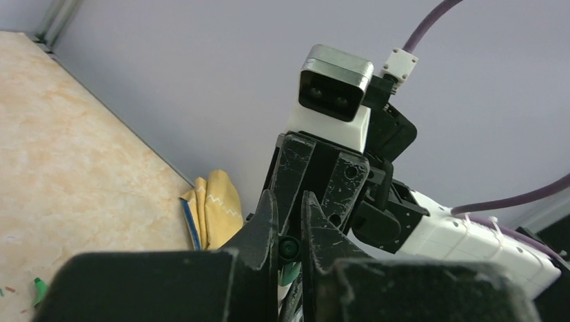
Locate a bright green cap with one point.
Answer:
[39,289]

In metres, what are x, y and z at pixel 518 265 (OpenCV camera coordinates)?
(0.256, 0.115, 0.316)

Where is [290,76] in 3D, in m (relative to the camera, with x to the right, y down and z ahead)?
(0.012, -0.177, 0.623)

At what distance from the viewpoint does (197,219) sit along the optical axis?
55.6 centimetres

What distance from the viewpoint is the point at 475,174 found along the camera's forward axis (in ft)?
2.019

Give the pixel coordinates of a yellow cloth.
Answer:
(213, 209)

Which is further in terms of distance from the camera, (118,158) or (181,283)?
(118,158)

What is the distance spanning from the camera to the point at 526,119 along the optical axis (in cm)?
56.5

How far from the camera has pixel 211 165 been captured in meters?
0.717

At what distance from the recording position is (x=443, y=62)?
559mm

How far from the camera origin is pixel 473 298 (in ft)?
0.101

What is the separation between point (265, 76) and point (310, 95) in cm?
45.6

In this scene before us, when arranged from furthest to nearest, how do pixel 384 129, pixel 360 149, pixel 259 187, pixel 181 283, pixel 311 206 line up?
pixel 259 187 > pixel 384 129 > pixel 360 149 > pixel 311 206 > pixel 181 283

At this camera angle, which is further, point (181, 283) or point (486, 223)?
point (486, 223)

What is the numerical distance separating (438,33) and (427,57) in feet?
0.147

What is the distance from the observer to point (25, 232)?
1.189ft

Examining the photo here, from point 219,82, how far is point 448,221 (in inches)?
20.52

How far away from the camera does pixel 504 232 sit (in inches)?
13.83

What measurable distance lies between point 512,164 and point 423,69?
0.897 feet
